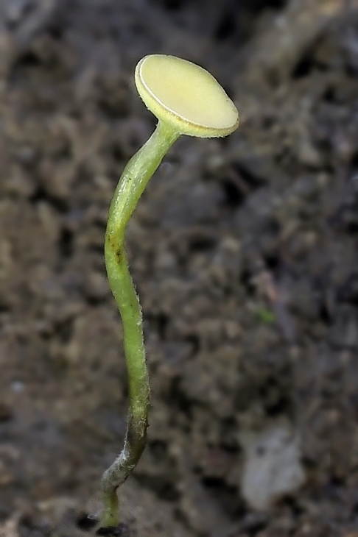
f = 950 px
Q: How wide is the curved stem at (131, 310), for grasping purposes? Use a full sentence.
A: In reality, the curved stem at (131, 310) is 0.001 m wide.
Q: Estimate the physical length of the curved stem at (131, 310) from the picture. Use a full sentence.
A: In real life, the curved stem at (131, 310) is about 0.018 m long.
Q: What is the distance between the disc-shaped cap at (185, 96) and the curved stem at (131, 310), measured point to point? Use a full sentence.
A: The 3D distance between the disc-shaped cap at (185, 96) and the curved stem at (131, 310) comes to 0.010 m.
